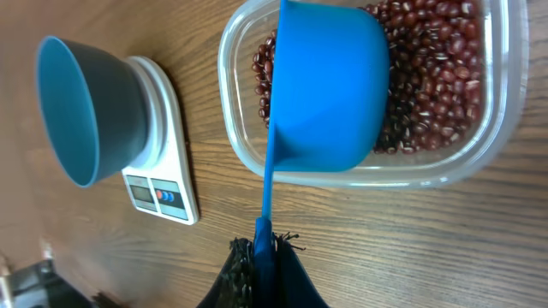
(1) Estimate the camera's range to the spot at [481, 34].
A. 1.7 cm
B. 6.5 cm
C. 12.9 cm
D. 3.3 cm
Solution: C
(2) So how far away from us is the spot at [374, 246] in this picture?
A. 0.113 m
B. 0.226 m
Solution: B
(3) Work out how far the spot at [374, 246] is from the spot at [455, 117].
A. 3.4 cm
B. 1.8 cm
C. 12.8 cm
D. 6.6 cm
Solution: C
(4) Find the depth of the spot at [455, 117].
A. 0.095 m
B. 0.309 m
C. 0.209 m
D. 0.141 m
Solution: D
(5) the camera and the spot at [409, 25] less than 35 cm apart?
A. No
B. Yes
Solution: B
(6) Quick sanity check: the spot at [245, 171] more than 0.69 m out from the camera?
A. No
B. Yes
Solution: A
